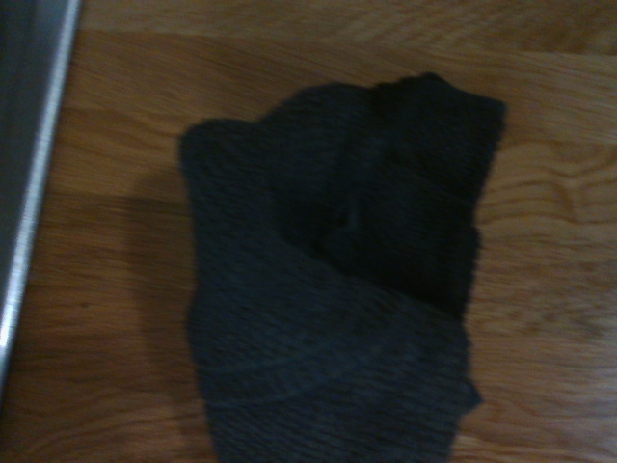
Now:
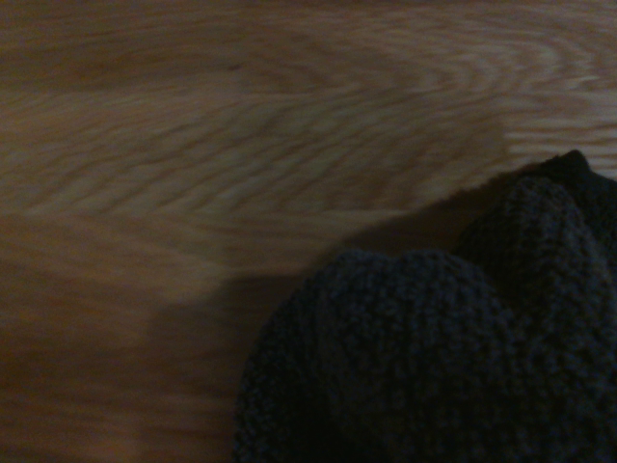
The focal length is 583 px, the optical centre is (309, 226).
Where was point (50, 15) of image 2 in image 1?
out of view
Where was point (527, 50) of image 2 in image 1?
out of view
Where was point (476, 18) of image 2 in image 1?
out of view
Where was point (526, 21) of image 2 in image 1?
out of view
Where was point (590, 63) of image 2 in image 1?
out of view
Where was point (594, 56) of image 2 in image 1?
out of view
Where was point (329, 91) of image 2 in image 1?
out of view
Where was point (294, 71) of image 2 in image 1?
out of view
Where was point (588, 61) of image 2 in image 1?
out of view
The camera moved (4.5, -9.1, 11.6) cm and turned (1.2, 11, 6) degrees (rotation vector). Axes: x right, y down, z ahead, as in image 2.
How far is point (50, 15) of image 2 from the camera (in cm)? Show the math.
In image 1: out of view, so can't triangulate
Estimated depth ~ 23.9 cm
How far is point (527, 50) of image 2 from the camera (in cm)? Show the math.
In image 1: out of view, so can't triangulate
Estimated depth ~ 24.3 cm
